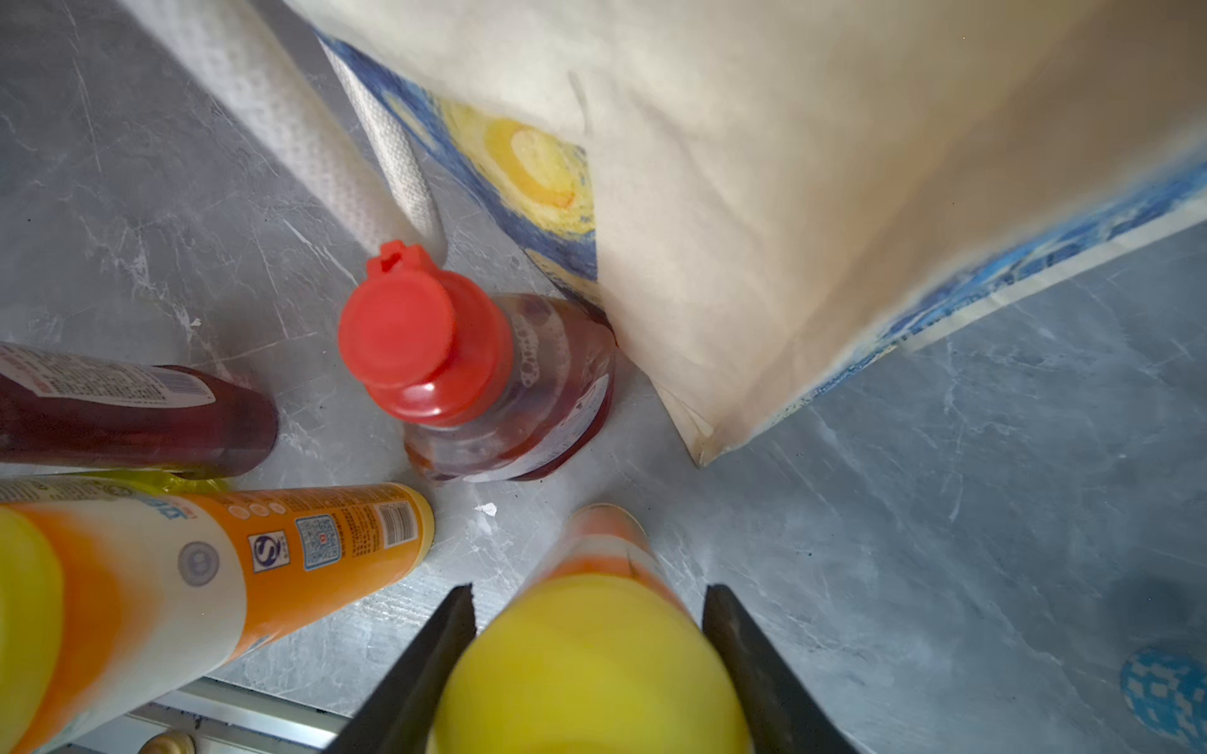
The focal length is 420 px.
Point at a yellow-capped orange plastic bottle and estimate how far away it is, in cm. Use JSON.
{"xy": [148, 582], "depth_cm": 10.2}
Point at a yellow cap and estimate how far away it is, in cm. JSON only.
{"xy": [588, 702], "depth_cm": 6.2}
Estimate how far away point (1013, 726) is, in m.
0.229
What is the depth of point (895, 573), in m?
0.247
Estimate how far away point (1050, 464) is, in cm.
25.3
